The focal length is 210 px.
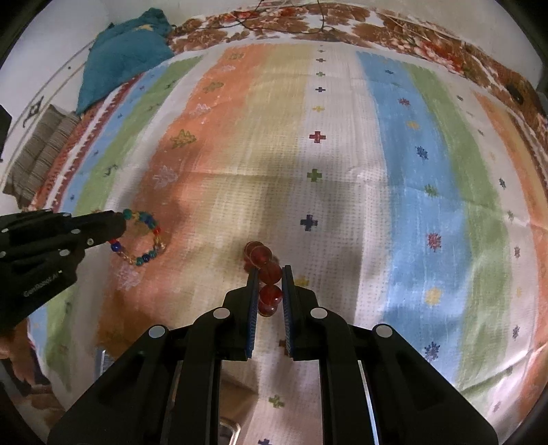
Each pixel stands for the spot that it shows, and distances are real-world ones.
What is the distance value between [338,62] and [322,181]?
0.30 meters

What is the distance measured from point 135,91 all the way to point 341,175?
575 millimetres

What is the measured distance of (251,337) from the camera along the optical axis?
0.07 metres

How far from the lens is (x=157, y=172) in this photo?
254mm

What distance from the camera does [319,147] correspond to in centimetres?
23.2

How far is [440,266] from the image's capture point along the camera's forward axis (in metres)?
0.16

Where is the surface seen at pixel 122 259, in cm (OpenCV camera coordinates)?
(-18.2, 4.4, 20.4)

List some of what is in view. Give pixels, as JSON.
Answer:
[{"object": "red bead bracelet", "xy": [269, 270]}, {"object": "folded striped cloth", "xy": [38, 154]}]

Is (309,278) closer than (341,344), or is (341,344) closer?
(341,344)

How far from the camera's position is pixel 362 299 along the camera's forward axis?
164mm

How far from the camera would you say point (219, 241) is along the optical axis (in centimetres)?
20.6

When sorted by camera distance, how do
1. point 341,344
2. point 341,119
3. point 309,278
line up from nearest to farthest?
point 341,344 < point 309,278 < point 341,119

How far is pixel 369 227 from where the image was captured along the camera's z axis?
0.615ft

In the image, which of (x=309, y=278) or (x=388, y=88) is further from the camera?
(x=388, y=88)

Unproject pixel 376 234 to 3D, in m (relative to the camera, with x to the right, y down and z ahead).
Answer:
(0.098, 0.010, 0.184)

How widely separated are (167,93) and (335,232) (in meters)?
0.43

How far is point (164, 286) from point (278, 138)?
8.45 inches

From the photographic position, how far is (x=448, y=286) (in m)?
0.15
